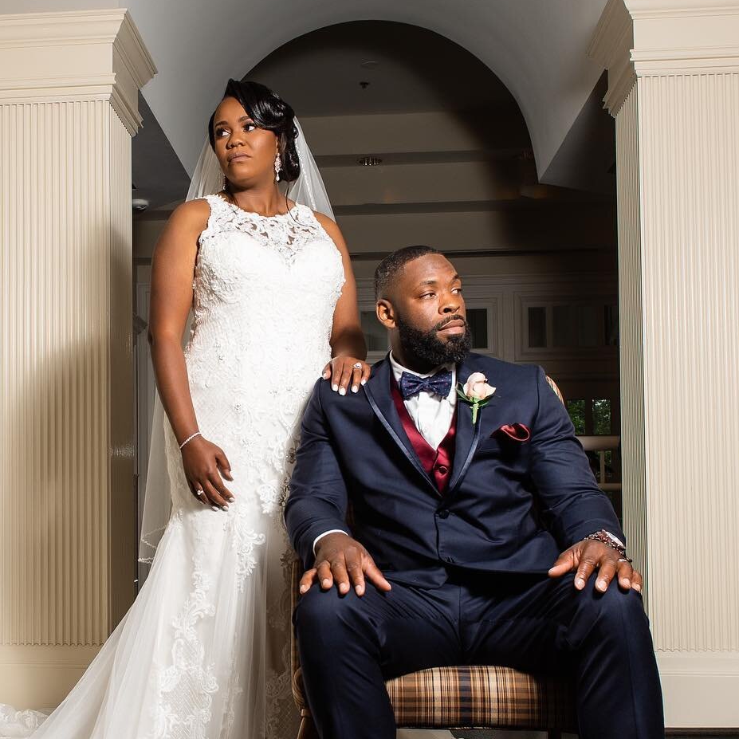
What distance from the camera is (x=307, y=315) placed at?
2927 millimetres

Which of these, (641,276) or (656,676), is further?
(641,276)

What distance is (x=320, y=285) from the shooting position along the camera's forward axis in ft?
9.70

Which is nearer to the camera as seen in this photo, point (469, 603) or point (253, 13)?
point (469, 603)

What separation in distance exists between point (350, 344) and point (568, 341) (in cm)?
626

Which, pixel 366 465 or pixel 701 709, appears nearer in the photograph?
pixel 366 465

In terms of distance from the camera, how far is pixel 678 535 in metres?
4.04

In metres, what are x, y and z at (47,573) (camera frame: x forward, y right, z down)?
(4.02, -1.31, 0.83)

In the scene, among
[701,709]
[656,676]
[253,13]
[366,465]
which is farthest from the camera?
[253,13]

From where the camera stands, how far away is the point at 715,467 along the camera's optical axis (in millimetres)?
4073

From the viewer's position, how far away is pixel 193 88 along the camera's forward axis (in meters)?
5.84

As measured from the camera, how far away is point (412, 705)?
7.16 ft

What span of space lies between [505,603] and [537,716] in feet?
0.82

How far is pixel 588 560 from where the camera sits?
2.12 meters

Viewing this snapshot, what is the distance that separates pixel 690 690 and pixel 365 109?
5828 millimetres

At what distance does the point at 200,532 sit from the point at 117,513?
5.07ft

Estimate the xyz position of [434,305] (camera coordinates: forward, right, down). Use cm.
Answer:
(259, 16, -16)

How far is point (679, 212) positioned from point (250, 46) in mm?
3168

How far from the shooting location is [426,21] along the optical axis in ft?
21.6

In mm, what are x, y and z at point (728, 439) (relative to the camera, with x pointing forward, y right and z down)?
(4085, 1391, 279)

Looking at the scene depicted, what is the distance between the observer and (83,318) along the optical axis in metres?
4.14

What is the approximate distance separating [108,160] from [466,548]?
2599mm

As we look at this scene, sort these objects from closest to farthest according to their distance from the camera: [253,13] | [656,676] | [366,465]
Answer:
1. [656,676]
2. [366,465]
3. [253,13]
